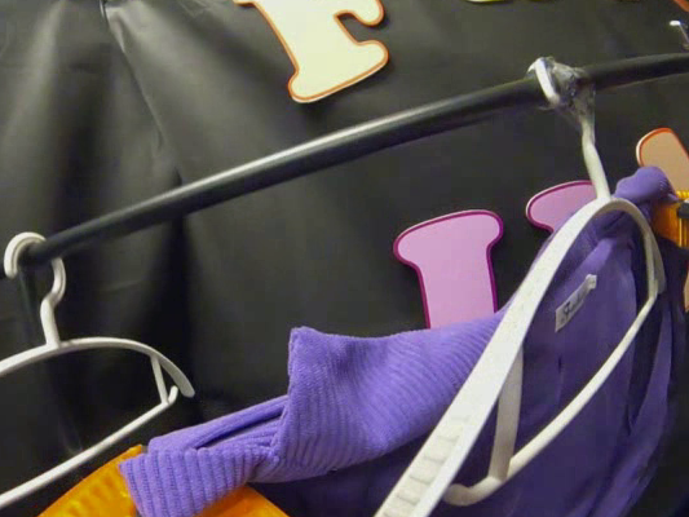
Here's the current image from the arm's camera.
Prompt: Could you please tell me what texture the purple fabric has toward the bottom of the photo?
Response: It has a ribbed texture with narrow parallel ridges.

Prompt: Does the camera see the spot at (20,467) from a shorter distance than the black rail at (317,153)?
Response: no

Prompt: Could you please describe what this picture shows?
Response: White hangers hang on a dark rail in front of a black backdrop with colourful cut-out letters, with a purple garment at one of the hangers and some orange-yellow pieces at the edges of the view.

